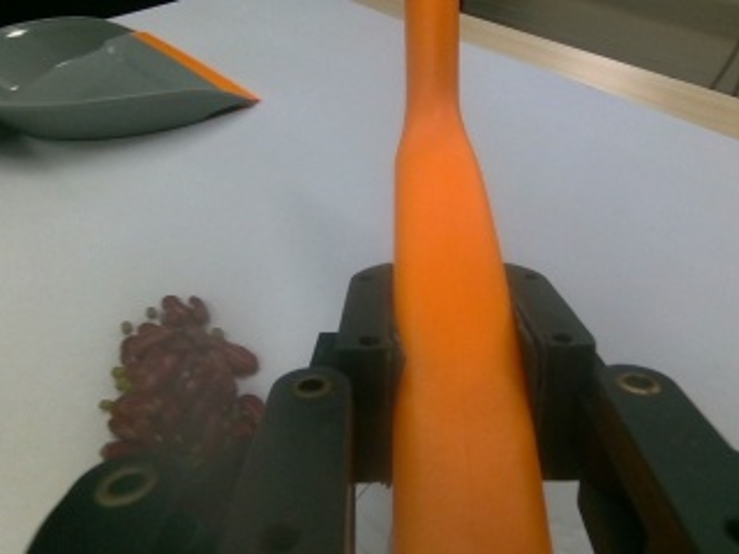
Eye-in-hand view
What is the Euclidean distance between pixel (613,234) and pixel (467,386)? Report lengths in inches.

7.0in.

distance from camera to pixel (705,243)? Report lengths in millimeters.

213mm.

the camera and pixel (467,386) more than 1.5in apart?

Yes.

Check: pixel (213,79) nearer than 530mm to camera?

Yes.

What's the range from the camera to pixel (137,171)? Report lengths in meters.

0.283m.

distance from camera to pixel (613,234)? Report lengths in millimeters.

221mm.

